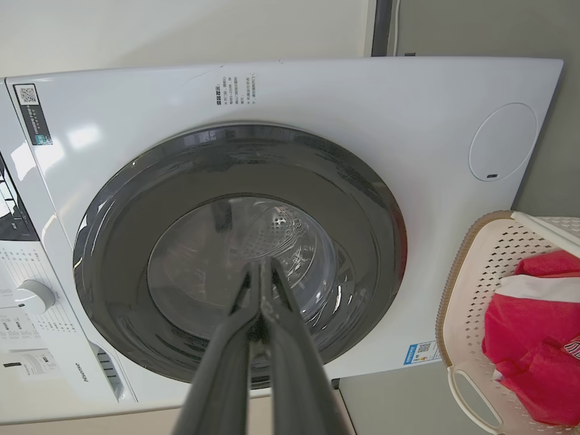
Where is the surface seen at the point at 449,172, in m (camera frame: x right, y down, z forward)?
(0.201, -0.057, 0.395)

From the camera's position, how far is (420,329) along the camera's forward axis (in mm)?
567

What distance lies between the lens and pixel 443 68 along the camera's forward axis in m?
0.33

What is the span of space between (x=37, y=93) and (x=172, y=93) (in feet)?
0.47

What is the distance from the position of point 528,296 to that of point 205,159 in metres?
0.44

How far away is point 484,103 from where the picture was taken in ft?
1.16

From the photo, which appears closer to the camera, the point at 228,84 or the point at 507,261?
the point at 228,84

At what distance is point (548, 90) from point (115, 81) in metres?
0.48

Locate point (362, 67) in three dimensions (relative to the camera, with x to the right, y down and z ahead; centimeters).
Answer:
(7.6, -15.7, 31.6)

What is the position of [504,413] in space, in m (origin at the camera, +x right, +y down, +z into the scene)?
(0.286, 0.262, 0.410)

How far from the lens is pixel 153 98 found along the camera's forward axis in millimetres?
306

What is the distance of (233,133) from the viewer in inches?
12.08

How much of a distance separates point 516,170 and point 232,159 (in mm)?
366

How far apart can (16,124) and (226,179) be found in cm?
24.5

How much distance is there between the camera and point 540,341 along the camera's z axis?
1.277ft

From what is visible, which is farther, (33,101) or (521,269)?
(521,269)

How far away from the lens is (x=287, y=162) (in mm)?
333

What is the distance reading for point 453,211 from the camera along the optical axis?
42.7 centimetres

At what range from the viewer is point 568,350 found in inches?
14.19

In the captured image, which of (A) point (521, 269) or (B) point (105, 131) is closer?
(B) point (105, 131)

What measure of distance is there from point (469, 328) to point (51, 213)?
0.62 metres
